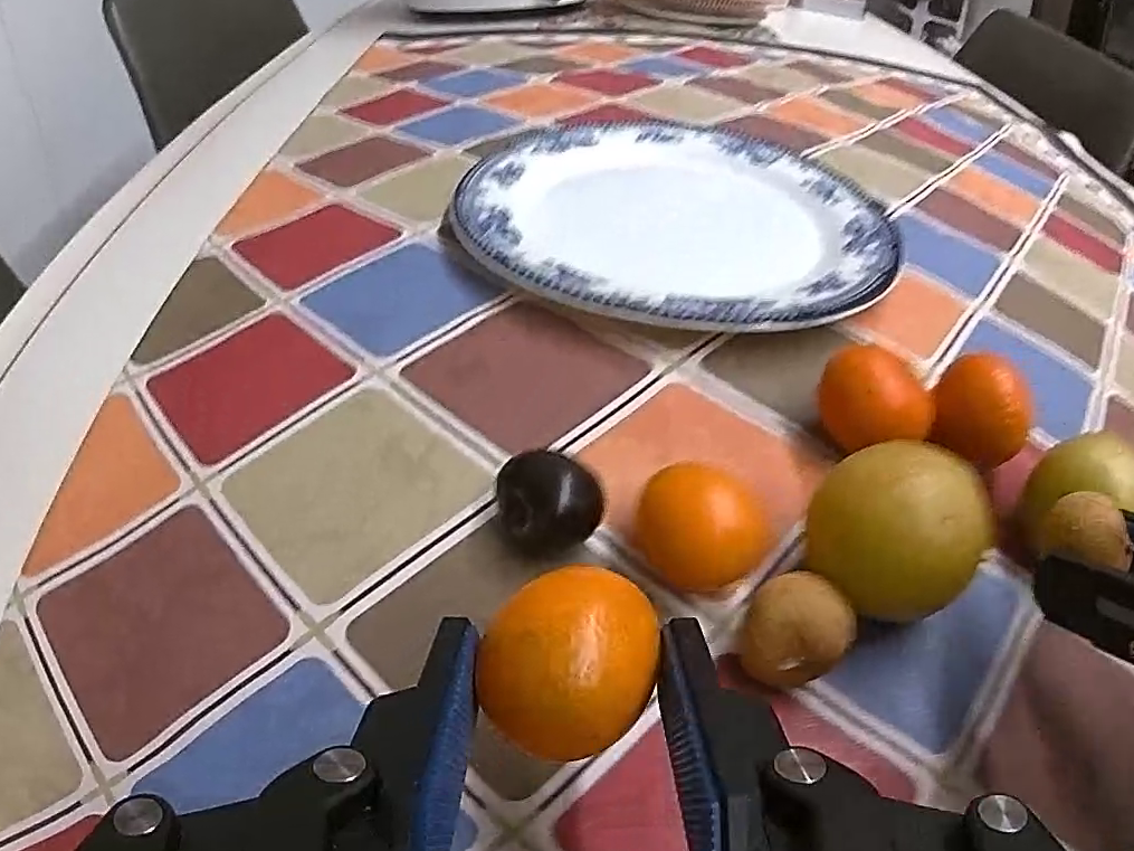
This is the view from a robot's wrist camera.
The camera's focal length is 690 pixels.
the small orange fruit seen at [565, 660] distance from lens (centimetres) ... 10.3
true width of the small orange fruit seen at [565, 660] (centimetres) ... 2.9
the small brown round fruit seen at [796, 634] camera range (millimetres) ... 151
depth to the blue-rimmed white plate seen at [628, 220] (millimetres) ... 314
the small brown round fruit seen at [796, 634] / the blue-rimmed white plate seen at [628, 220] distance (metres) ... 0.227
